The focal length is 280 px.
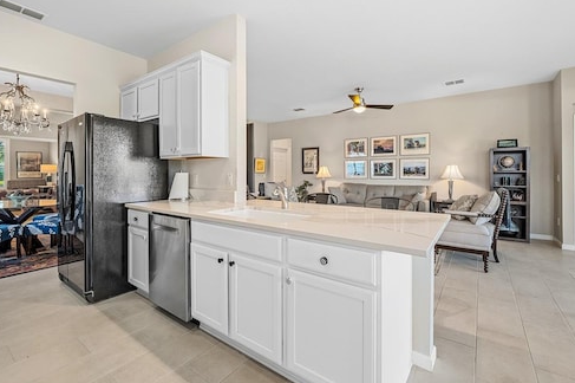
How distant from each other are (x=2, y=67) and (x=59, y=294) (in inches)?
88.9

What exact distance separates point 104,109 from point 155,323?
2557mm

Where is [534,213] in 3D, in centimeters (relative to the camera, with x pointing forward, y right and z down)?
(471, 441, 37)

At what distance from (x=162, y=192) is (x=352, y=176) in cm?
479

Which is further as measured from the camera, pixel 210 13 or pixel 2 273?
pixel 2 273

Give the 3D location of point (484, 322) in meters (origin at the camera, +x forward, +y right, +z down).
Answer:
(2.23, 1.61, 1.04)

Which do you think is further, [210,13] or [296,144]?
[296,144]

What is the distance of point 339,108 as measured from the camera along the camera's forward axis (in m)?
6.54

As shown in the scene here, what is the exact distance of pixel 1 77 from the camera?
4.72 metres

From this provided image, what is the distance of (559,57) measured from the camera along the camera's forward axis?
3393 mm

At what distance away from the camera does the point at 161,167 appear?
10.3 feet

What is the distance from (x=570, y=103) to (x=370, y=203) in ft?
12.0

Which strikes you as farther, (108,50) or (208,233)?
(108,50)

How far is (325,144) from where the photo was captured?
7.31 metres

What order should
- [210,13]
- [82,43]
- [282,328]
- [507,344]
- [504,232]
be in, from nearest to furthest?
1. [282,328]
2. [507,344]
3. [210,13]
4. [82,43]
5. [504,232]

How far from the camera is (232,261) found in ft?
6.02

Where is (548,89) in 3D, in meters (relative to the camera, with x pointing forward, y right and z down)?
(4.37, 4.50, -1.76)

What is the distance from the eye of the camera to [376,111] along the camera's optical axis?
6293mm

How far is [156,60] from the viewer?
3575mm

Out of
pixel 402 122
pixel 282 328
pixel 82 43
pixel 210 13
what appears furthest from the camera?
pixel 402 122

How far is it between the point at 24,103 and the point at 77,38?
2.37 m

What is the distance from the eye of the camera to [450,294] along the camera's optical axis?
274 cm

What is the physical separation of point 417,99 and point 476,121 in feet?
3.96
